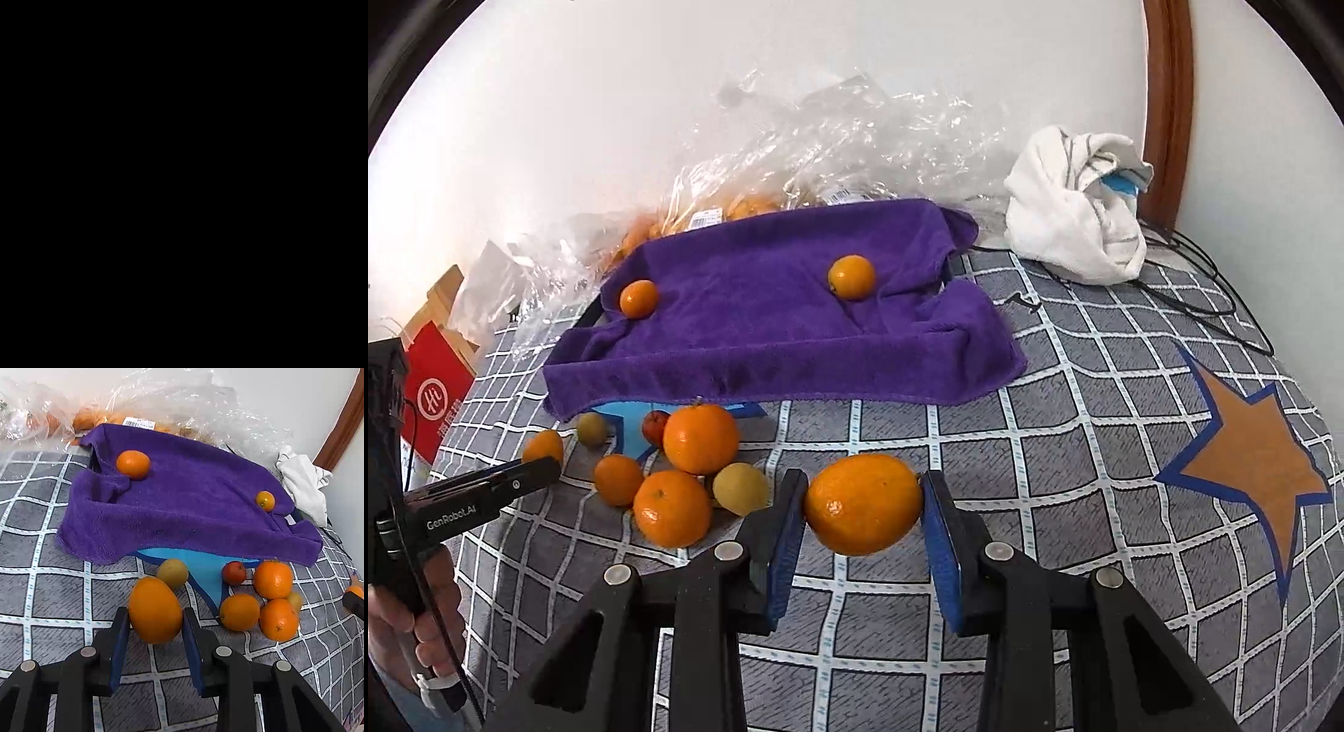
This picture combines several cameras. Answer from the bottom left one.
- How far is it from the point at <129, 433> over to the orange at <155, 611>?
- around 10.7 in
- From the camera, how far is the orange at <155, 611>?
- around 4.1 in
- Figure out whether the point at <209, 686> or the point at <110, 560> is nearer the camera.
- the point at <209, 686>
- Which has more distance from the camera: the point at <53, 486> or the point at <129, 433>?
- the point at <129, 433>
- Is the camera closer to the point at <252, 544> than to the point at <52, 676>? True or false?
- false
